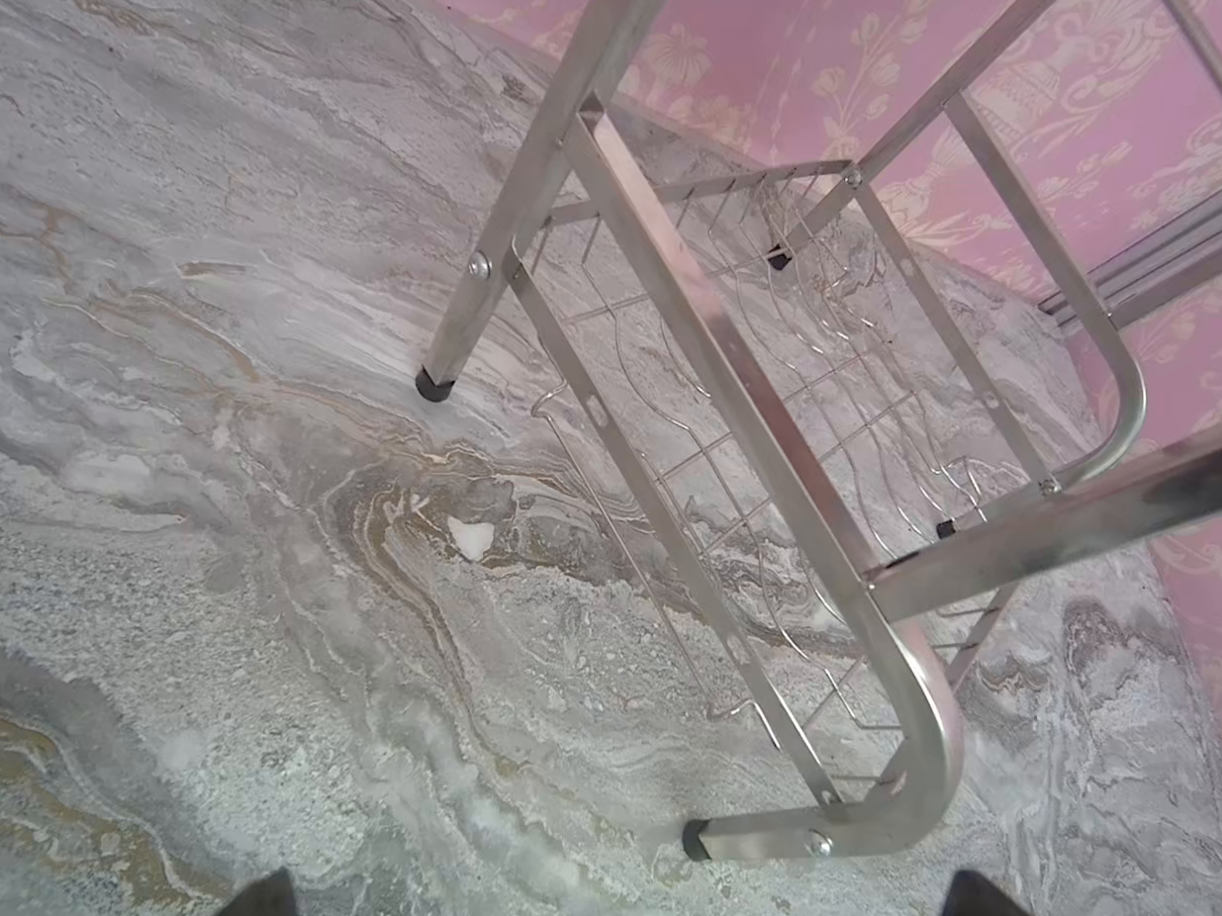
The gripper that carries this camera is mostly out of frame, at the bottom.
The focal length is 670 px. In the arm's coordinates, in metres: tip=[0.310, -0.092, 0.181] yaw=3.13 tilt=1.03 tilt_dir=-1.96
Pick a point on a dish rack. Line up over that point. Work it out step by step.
Dish rack: pixel (853, 529)
Spot straight below the gripper: (357, 893)
Gap right in the picture ~ 0.086 m
Gap up in the picture ~ 0.084 m
Picture right, in the arm's axes = (cos(yaw), sin(yaw)) = (cos(3.13), sin(3.13)) = (-1.000, 0.012)
Picture up, in the arm's axes = (-sin(yaw), cos(yaw)) = (-0.012, -1.000)
Move = gap right * picture right + gap up * picture up = 0.086 * (-1.000, 0.012) + 0.084 * (-0.012, -1.000) = (-0.087, -0.083) m
Goal = tip + move = (0.310, -0.092) + (-0.087, -0.083) = (0.223, -0.175) m
Length of the move = sqrt((-0.087)**2 + (-0.083)**2) = 0.120 m
Lined up before the move (within 0.02 m)? 0.120 >= 0.02, so no
